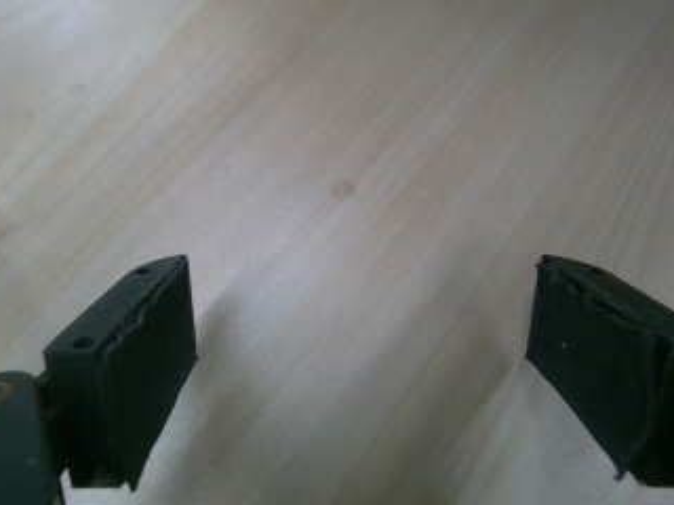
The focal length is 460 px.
Q1. How far into the scene is the spot at pixel 251,463, counting from the camera?
A1. 10.2cm

Q2. Would you say the spot at pixel 628,379 lies more than 8.7cm from where the camera is? Return a boolean.
A2. false

Q3. How far into the scene is the spot at pixel 573,184, counting from the camera?
A3. 13.0cm

Q4. Find the distance between the spot at pixel 144,299 and the camera.
A4. 7.5cm

Q5. How far from the camera would you say the spot at pixel 163,232 is?
A5. 11.9cm

Q6. How far does the spot at pixel 255,291 lie from the point of view of this shot?
A6. 11.5cm

Q7. How far do you reckon the spot at pixel 573,184 is from the spot at pixel 628,379?
A7. 7.5cm

